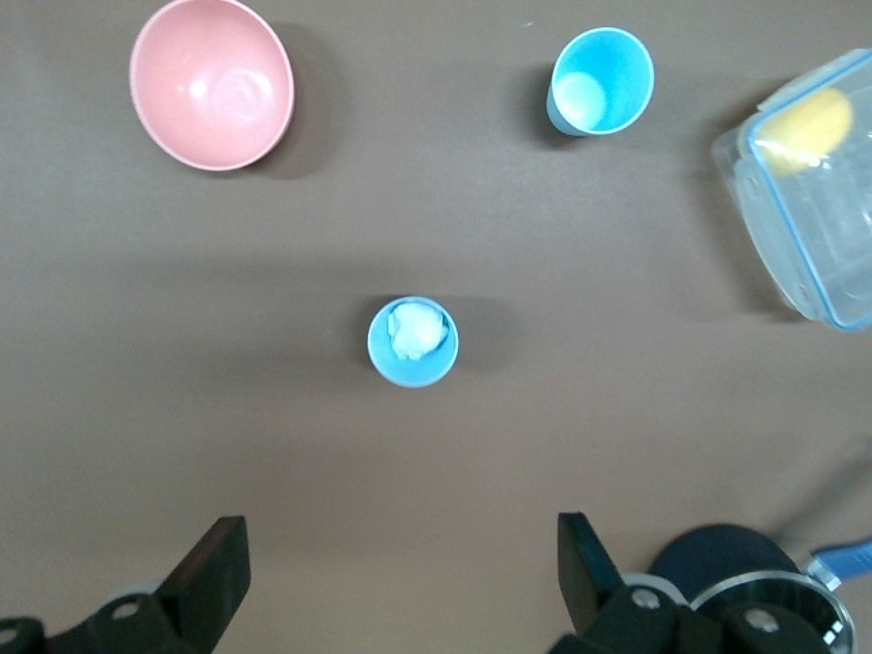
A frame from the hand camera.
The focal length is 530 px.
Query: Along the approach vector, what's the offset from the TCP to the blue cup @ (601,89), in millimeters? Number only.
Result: 329
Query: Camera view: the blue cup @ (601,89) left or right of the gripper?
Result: right
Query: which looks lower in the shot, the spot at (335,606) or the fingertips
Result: the spot at (335,606)
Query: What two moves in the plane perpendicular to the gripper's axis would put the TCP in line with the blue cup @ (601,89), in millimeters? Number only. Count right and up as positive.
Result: 158, 236
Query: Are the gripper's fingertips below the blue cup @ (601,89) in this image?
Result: yes
